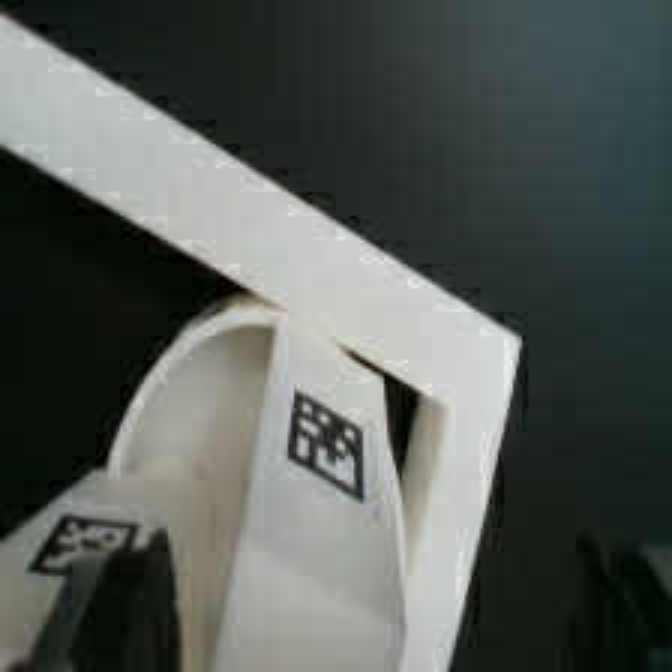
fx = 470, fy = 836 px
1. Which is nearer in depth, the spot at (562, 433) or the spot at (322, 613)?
The spot at (322, 613)
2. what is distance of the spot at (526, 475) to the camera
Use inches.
7.8 inches
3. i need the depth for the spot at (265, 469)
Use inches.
4.1 inches
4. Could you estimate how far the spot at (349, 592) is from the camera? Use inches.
3.7 inches
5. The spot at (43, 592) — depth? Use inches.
4.1 inches
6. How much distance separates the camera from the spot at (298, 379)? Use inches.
5.2 inches
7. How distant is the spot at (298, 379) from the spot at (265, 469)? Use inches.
1.2 inches
